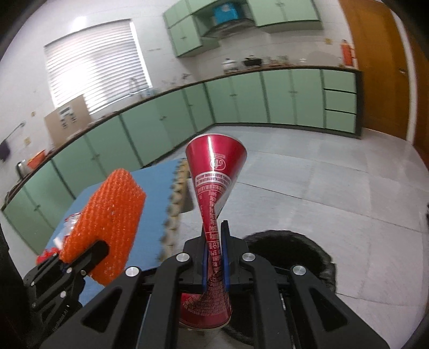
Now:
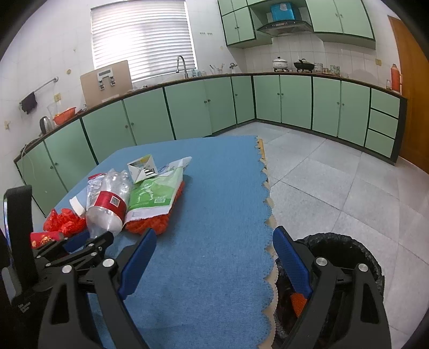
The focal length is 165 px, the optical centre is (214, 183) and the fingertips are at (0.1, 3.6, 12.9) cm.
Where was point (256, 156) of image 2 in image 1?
[170, 182]
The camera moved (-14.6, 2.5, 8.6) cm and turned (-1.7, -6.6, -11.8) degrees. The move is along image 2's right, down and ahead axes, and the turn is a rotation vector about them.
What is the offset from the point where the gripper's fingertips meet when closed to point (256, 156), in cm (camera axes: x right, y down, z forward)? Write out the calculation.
In image 1: (170, 182)
Lens distortion: small
Corrected for the turn = (170, 182) rotated by (1.7, 6.6, 11.8) degrees = (191, 170)
Disparity in x = 191 − 256 = -65 px
Pixels from centre = 191 − 214 = -23 px
Depth = (focal length × move right − pixels from centre × move ahead) ÷ disparity = (165 × (-14.6) − (-23) × 8.6) ÷ (-65) = (-2409 − (-197.8)) ÷ (-65) = -2211.2 ÷ (-65) = 34.0 cm
Right of the camera ≈ 8.9 cm
Down from the camera ≈ -5.7 cm
Offset = (right, down, depth) − fingertips = (8.9, -5.7, 34.0) − (0.1, 3.6, 12.9) = (8.8, -9.3, 21.1) cm
Between the fingers? no
